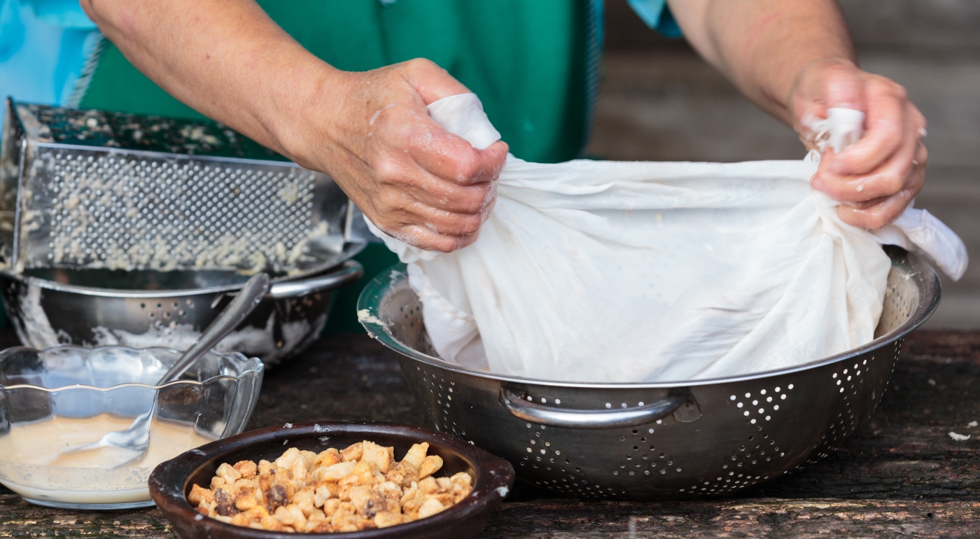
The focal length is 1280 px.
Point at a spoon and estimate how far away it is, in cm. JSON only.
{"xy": [181, 365], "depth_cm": 66.4}
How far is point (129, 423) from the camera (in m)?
0.616
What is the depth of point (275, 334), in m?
0.745
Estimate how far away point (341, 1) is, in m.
0.868
